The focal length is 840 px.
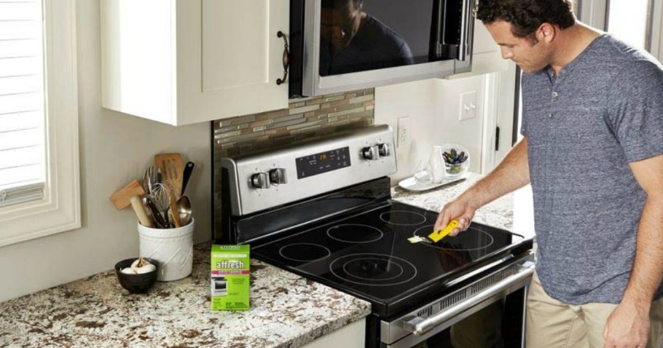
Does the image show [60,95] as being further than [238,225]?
No

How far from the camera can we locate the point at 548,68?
78.8 inches

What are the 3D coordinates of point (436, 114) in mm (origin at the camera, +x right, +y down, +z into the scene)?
(378, -214, 3043)

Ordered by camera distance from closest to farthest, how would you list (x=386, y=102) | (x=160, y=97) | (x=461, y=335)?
(x=160, y=97) → (x=461, y=335) → (x=386, y=102)

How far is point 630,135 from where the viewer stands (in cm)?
180

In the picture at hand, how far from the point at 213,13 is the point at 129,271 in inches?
24.5

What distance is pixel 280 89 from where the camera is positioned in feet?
6.64

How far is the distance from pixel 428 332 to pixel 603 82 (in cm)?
71

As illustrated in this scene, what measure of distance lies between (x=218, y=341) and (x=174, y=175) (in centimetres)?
55

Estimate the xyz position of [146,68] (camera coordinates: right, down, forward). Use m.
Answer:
(-0.40, -0.23, 1.84)

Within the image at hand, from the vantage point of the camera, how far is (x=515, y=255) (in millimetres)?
2387

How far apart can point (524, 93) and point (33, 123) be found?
1.17 m

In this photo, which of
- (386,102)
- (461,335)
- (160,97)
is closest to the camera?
(160,97)

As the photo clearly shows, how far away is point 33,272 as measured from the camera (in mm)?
1951

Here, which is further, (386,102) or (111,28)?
(386,102)

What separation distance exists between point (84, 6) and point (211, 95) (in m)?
0.36

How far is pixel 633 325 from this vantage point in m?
1.85

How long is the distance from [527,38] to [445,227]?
0.64m

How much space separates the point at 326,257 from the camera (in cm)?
224

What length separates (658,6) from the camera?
4330mm

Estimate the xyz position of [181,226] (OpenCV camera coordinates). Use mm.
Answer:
(-366, 127, 2060)

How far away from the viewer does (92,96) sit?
77.7 inches

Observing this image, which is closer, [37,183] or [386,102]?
[37,183]
